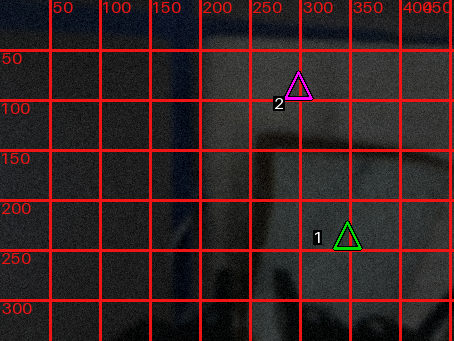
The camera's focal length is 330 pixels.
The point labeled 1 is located 5.3 cm from the end effector's fingertips.
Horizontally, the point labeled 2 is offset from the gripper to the right.
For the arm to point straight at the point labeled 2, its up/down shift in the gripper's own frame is 9.7 cm up.
